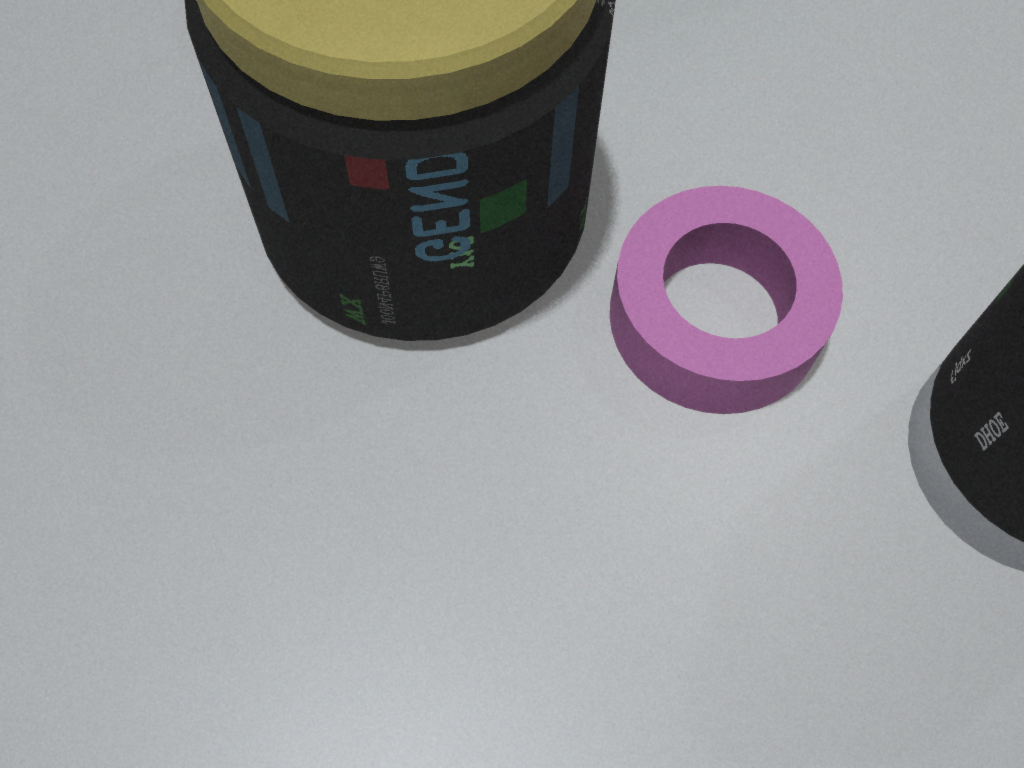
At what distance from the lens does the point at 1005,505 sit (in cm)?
23.2

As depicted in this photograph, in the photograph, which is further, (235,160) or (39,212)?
(39,212)

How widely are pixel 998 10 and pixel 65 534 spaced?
296 mm

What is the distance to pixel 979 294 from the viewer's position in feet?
0.928

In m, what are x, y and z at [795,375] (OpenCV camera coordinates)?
(0.067, -0.002, 0.258)

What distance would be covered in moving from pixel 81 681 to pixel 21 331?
0.298 ft

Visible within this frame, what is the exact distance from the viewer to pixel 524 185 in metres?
0.223

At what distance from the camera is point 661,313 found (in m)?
0.257

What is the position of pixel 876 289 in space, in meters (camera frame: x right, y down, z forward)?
(0.094, -0.024, 0.283)

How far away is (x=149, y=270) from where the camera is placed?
282mm

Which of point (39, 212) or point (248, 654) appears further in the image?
point (39, 212)

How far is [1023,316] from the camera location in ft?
0.679

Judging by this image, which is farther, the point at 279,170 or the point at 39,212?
the point at 39,212

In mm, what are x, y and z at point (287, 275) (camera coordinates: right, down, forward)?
(-55, -26, 266)

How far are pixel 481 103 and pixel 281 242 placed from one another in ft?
0.234

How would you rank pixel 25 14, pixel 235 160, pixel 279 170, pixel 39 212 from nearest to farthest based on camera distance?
1. pixel 279 170
2. pixel 235 160
3. pixel 39 212
4. pixel 25 14

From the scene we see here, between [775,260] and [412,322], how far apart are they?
91 mm

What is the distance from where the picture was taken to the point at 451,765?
0.760 ft

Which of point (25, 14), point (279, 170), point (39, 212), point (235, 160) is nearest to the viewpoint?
point (279, 170)

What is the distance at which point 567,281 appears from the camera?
0.283m

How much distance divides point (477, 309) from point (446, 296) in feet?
0.039

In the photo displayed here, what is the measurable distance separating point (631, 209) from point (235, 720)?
161 mm

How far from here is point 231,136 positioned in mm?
224
